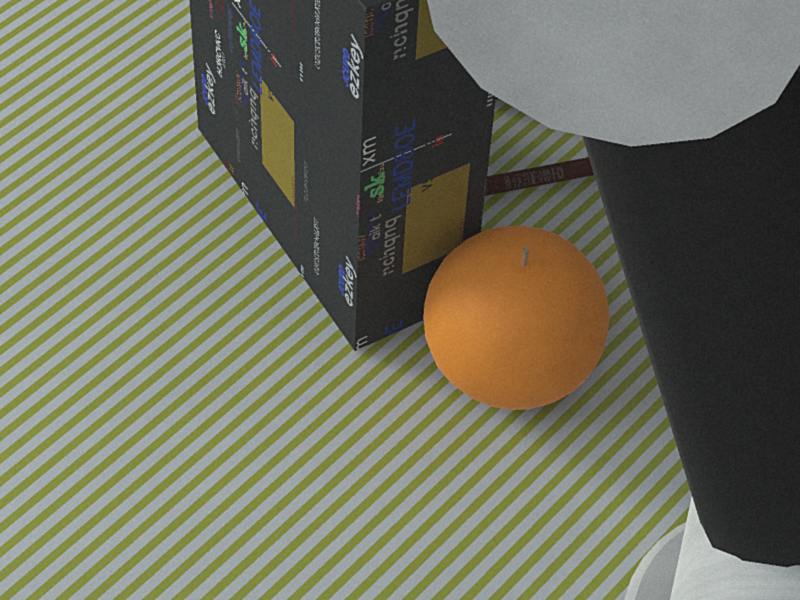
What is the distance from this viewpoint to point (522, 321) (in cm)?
78.1

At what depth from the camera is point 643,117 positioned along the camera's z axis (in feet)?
1.52

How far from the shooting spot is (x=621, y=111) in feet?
1.52

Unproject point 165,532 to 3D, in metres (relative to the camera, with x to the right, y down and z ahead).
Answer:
(-0.099, 0.098, 0.791)

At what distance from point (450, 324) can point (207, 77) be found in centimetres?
18.5

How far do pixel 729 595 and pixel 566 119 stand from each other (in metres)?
0.23

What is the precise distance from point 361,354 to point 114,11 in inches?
10.06

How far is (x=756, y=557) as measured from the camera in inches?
24.90

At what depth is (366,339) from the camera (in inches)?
33.46

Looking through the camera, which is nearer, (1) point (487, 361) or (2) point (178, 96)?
(1) point (487, 361)

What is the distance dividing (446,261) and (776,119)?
334mm

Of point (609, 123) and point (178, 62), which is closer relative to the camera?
point (609, 123)

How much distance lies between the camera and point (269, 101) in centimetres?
82.0

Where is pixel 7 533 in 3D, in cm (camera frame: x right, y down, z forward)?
(-16.5, 9.8, 78.8)

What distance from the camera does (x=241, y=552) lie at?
787mm

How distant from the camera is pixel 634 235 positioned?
53.2cm

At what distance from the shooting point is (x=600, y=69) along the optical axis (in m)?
0.46

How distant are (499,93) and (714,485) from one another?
0.644 feet

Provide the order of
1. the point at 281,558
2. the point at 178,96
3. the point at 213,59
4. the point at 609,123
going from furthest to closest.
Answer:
the point at 178,96
the point at 213,59
the point at 281,558
the point at 609,123

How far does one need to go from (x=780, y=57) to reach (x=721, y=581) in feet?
0.83

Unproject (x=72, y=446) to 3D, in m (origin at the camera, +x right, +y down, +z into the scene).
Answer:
(-0.143, 0.064, 0.816)

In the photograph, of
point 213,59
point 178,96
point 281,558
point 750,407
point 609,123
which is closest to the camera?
point 609,123

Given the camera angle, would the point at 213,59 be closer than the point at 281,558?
No
